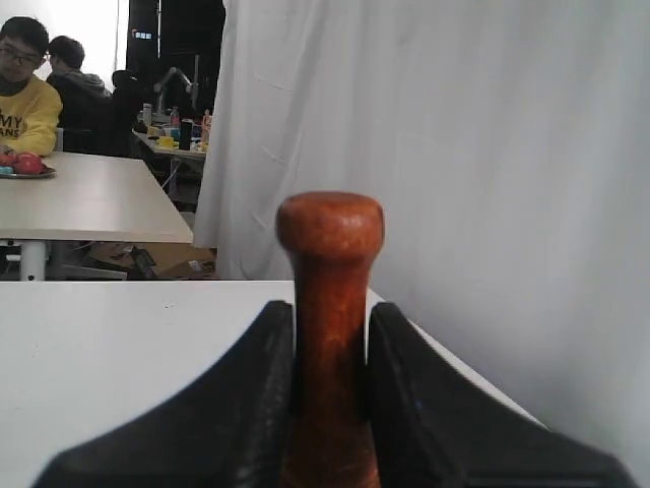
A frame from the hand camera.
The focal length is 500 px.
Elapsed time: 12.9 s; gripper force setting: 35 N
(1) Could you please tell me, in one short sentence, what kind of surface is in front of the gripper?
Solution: It is a plain, white, flat surface that looks like a tabletop.
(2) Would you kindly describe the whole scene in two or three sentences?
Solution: A dark gripper in the foreground is holding a smooth reddish-brown object with a rounded top, over a white surface. A pale curtain hangs along the right side. At the upper left, two people are near tables with various items on them.
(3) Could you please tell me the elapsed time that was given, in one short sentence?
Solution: The elapsed time given is 12.9 s.
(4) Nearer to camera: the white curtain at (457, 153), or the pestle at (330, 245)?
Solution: The pestle
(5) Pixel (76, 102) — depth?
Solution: 2905 millimeters
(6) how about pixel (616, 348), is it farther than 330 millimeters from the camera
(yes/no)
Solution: Yes
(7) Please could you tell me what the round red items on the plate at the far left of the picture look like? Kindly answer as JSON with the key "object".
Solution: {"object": "red fruit, resembling apples"}
